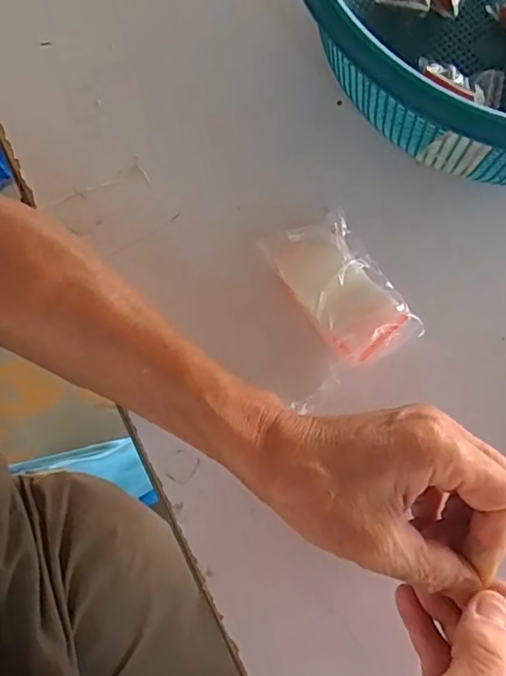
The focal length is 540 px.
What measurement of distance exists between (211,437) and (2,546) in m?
0.210

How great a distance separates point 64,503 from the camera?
41.9cm

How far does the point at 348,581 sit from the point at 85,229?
269mm

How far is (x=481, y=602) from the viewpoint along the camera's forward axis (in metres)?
0.230

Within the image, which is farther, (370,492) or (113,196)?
(113,196)

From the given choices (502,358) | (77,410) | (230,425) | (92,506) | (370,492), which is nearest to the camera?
(370,492)

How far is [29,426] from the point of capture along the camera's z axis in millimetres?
1068

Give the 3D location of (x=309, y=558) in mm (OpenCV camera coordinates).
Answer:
(32, 126, 302)

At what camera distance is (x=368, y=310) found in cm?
32.3

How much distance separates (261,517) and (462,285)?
19.3cm

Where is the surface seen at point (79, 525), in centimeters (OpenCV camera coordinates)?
(-12.9, 14.0, 40.8)

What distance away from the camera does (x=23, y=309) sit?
0.926ft

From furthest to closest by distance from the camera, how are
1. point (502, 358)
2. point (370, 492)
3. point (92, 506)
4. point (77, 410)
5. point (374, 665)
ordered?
point (77, 410), point (92, 506), point (502, 358), point (374, 665), point (370, 492)

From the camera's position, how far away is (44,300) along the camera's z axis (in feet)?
0.911

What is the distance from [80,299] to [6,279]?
3.9 centimetres

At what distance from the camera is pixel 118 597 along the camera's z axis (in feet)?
1.285

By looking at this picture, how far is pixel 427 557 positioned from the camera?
0.755ft

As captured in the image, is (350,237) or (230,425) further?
(350,237)

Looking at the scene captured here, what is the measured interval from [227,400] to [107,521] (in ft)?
0.694

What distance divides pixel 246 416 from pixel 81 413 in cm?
90.3

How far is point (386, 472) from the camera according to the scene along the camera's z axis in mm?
228

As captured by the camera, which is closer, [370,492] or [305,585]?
[370,492]

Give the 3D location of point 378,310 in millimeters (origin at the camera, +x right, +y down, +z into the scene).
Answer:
(75, -16, 321)
